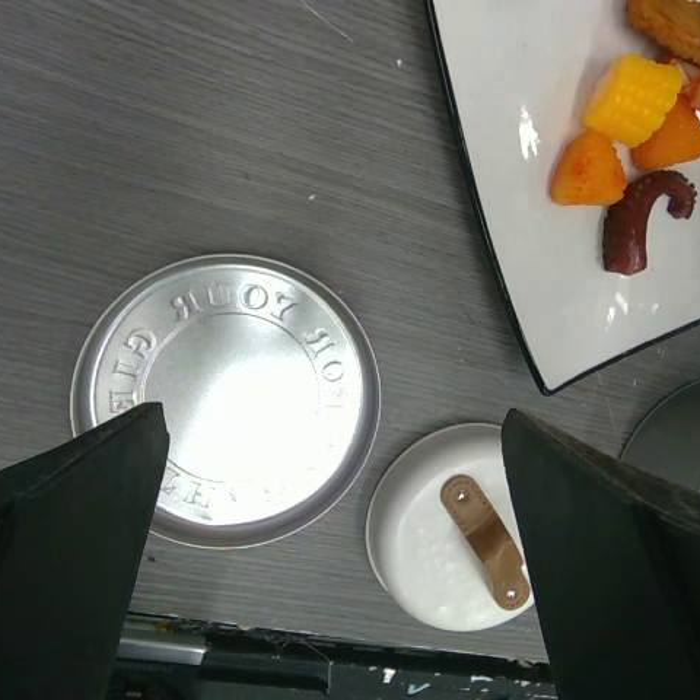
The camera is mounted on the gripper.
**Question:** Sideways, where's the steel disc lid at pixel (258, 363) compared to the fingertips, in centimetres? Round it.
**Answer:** Roughly 4 centimetres to the left.

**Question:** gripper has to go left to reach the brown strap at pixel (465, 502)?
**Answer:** no

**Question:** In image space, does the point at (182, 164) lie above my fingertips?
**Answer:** Yes.

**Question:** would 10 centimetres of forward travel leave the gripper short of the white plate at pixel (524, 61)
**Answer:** yes

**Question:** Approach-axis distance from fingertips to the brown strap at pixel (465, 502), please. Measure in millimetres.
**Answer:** The brown strap at pixel (465, 502): 38 millimetres.

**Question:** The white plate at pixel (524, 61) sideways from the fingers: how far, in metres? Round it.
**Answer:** Roughly 0.08 metres to the right for the white plate at pixel (524, 61).

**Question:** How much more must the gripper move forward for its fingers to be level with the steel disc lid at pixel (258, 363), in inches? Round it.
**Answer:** Roughly 3 inches.

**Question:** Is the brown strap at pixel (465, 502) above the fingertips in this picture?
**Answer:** No.

